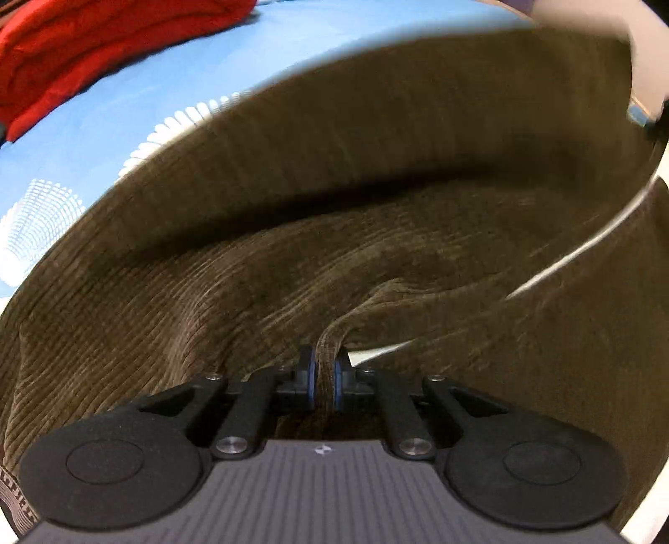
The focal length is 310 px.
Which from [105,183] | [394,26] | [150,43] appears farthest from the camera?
[394,26]

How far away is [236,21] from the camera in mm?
426

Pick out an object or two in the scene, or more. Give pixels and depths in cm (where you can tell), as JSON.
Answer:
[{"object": "blue bed sheet", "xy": [137, 101], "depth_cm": 32.9}, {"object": "brown corduroy pants", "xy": [376, 252]}, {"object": "folded red blanket", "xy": [74, 55]}]

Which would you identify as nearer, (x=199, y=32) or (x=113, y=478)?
(x=113, y=478)

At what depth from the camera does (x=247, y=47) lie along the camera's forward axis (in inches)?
15.44

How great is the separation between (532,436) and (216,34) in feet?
2.244

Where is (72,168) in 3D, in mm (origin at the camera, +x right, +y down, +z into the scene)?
(-323, -142, 273)

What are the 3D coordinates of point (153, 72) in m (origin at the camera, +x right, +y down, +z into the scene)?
(-0.289, -0.344, 0.367)

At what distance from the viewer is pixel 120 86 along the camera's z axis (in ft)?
1.163

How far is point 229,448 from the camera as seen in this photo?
0.059m

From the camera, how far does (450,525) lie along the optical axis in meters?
0.037

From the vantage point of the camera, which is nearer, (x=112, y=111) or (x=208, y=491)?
(x=208, y=491)

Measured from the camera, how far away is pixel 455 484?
4.7 cm

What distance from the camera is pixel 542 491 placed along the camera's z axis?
0.039m

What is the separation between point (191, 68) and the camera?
364mm

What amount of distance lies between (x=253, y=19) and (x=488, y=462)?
73.7cm
